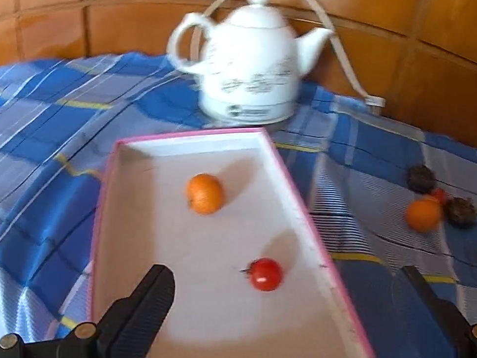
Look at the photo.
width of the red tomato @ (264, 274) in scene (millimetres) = 26
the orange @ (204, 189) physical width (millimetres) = 35
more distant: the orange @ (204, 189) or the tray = orange
